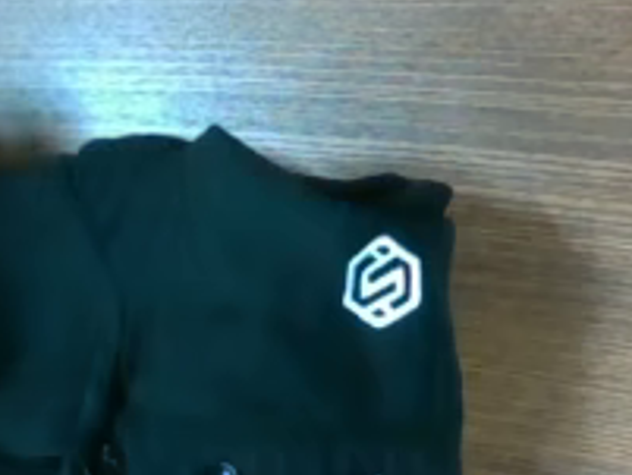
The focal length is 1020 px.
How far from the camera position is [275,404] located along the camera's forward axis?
0.970 feet

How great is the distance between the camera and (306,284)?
0.972 ft

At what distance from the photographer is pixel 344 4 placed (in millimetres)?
350

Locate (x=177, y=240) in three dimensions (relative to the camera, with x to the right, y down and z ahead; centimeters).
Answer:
(-4.3, 0.1, 32.7)

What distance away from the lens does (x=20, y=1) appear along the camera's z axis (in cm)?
40.8

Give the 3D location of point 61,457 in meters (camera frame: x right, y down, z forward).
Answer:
(-0.080, 0.069, 0.328)

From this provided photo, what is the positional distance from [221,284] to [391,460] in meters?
0.074

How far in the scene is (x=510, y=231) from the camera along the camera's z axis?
12.64 inches

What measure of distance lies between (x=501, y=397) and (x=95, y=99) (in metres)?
0.189

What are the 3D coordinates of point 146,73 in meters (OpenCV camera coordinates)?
(-0.062, -0.061, 0.382)

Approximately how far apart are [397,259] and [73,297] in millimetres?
125

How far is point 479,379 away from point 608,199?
6.9cm

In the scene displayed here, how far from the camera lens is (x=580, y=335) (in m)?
0.310

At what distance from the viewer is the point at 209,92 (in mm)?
370

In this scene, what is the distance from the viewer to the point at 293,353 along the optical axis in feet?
0.973

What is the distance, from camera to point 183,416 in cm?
30.4
